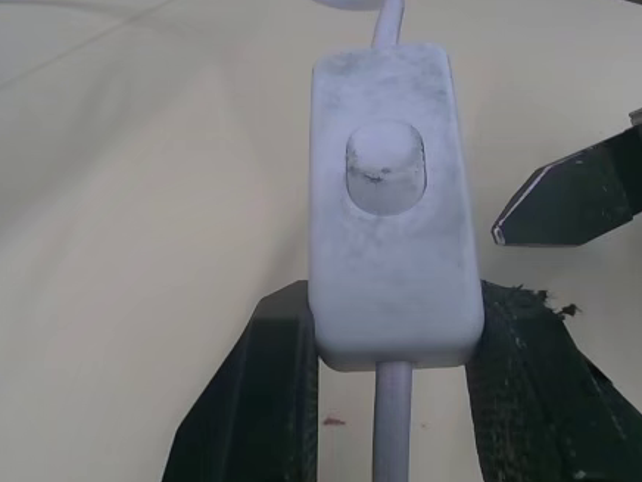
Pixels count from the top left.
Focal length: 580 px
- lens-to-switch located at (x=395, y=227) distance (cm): 8
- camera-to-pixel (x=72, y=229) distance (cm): 24
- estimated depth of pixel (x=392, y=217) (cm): 8
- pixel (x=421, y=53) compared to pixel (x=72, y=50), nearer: pixel (x=421, y=53)
